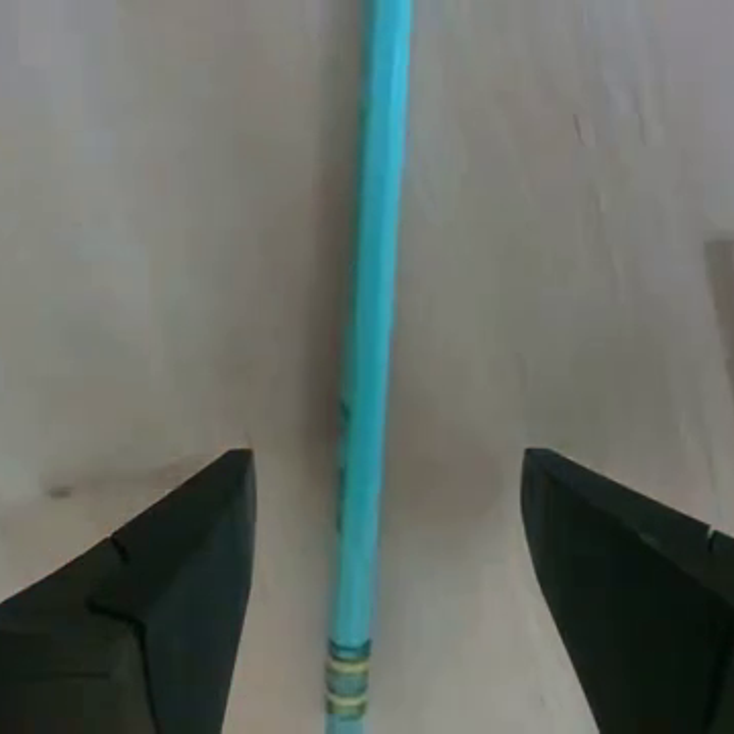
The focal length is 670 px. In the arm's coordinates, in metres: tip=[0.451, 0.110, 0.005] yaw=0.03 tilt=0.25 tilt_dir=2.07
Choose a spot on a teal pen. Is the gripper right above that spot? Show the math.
Teal pen: at (372, 306)
Going straight down, the gripper lands at: (407, 460)
Error right in the picture ~ -0.006 m
Error up in the picture ~ 0.027 m
Picture right, in the arm's axes = (cos(yaw), sin(yaw)) = (cos(0.03), sin(0.03)) = (1.000, 0.030)
Picture up, in the arm's axes = (-sin(yaw), cos(yaw)) = (-0.030, 1.000)
Move = error right * picture right + error up * picture up = -0.006 * (1.000, 0.030) + 0.027 * (-0.030, 1.000) = (-0.007, 0.027) m
Target = tip + move = (0.451, 0.110) + (-0.007, 0.027) = (0.444, 0.137) m
Distance to move = sqrt((-0.007)**2 + 0.027**2) = 0.028 m
Lined up (within 0.02 m)? 0.028 >= 0.02, so no
